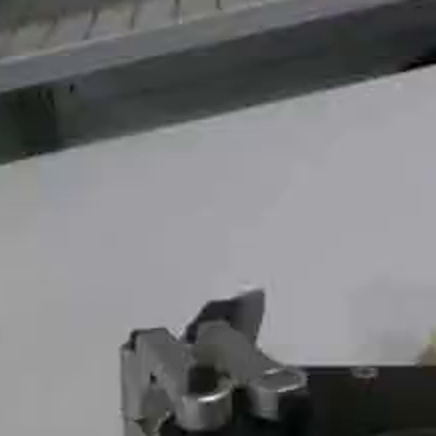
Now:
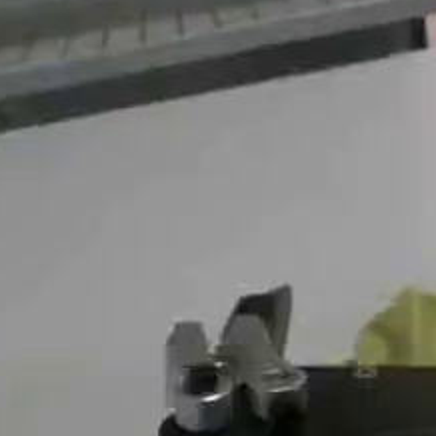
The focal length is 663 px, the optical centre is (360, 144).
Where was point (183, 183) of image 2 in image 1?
[305, 239]
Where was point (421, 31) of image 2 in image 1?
out of view
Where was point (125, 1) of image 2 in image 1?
out of view
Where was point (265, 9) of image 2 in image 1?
out of view
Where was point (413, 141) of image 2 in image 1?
out of view
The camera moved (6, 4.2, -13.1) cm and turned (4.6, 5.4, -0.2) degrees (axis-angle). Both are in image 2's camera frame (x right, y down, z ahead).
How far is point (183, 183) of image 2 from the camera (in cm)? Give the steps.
Same point in image 1: (305, 239)
Lens distortion: small
With the camera's turn undone = (305, 239) rotated by (-4.6, -5.4, 0.2) degrees = (240, 295)
Parallax in y = 295 - 183 = 112 px
Pixels from centre = 295 - 144 = 151 px
Depth = (focal length * move down - pixels from centre * move ahead) / parallax = (663 * 4.2 - 151 * (-13.1)) / 112 = (2784.6 - (-1978.1)) / 112 = 4762.7 / 112 = 42.5 cm
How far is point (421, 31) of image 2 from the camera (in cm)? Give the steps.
Same point in image 1: out of view, so can't triangulate
Depth ~ 141.0 cm
